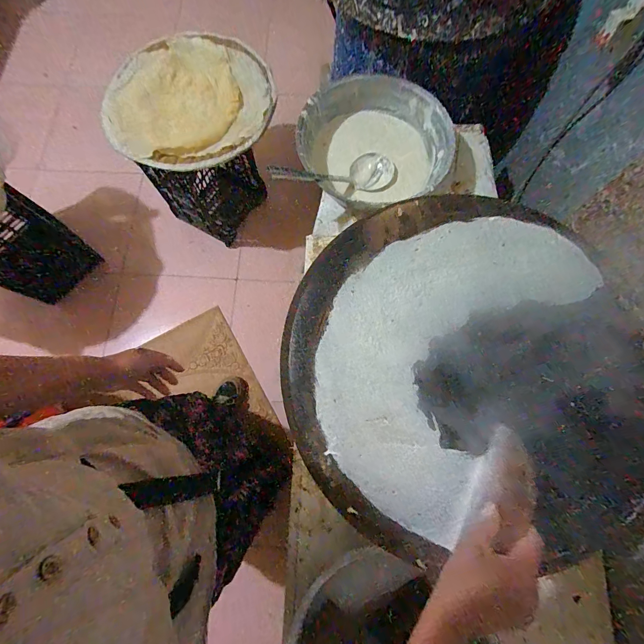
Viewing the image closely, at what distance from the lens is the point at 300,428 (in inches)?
18.73

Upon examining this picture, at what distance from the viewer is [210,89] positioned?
3.655ft

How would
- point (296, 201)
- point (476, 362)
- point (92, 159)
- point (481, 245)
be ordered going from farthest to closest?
point (92, 159) → point (296, 201) → point (481, 245) → point (476, 362)

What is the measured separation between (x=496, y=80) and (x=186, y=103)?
37.39 inches

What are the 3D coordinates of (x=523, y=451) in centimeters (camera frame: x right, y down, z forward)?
(26.3, 16.9, 44.0)

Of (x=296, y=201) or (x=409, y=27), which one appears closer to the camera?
(x=409, y=27)

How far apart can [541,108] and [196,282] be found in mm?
1365

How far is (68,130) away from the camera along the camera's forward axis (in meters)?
1.617

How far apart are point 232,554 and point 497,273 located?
32.01 inches

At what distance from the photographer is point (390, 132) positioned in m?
0.862

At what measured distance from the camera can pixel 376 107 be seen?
0.921 metres

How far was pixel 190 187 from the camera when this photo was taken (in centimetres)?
137.6

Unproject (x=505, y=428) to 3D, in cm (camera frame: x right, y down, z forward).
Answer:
(24.5, 14.2, 44.8)

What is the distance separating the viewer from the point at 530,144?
0.944 meters

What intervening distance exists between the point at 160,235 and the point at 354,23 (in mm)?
1139

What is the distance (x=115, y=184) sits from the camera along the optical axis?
1685 mm

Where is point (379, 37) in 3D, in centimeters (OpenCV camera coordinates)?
(13.9, -69.0, 81.6)

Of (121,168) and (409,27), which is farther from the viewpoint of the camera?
(121,168)

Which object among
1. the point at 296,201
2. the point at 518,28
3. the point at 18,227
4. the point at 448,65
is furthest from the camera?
the point at 296,201

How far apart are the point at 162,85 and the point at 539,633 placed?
1.758 meters

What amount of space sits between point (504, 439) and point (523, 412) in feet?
0.145

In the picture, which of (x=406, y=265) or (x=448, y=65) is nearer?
(x=406, y=265)

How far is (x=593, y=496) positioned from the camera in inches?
17.31
